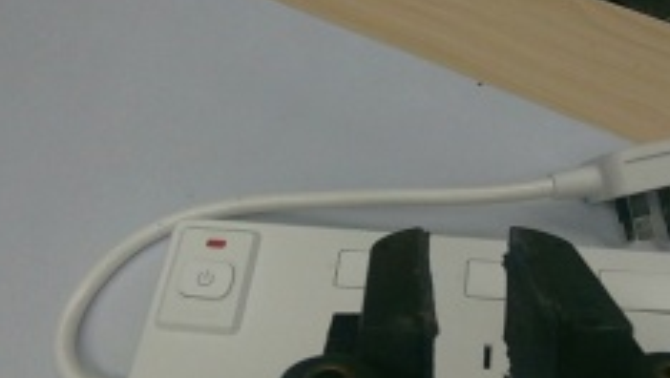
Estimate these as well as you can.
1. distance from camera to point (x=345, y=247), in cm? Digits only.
21.6
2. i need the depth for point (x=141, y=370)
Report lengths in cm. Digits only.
20.5
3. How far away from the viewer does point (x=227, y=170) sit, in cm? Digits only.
27.5
